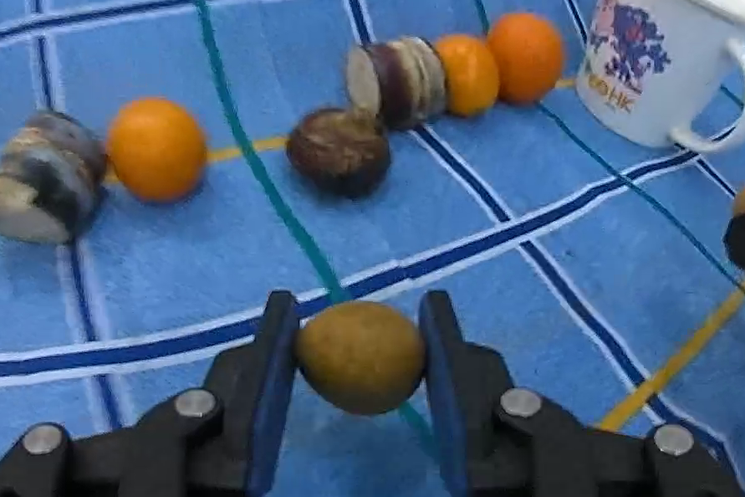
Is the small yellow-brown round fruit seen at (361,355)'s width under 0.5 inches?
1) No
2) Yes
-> 1
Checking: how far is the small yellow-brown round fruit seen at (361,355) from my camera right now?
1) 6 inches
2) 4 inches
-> 2
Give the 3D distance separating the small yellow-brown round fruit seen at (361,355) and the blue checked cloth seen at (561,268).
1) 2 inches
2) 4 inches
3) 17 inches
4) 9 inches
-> 2
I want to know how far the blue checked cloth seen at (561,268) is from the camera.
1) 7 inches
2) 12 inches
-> 1
